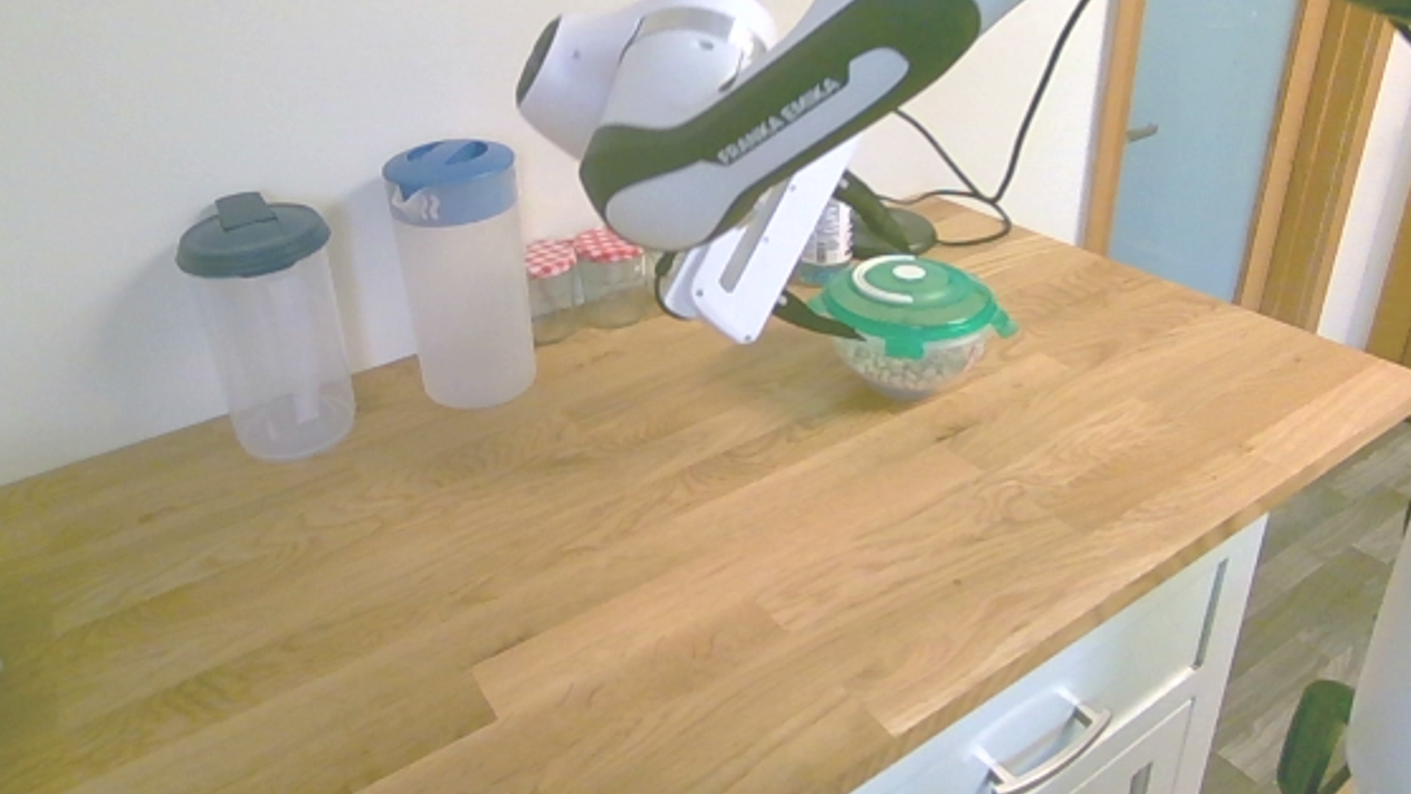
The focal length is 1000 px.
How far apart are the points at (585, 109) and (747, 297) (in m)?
0.20
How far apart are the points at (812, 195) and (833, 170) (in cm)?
2.6
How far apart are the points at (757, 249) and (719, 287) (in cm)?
4.1
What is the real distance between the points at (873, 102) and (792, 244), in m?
0.28
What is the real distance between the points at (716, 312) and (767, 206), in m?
0.09
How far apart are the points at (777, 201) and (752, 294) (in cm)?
7.3
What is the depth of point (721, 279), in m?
0.74
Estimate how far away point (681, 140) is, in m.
0.54
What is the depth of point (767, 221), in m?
0.75
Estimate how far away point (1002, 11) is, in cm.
45.9
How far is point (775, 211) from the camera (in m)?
0.75
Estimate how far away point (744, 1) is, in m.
0.61
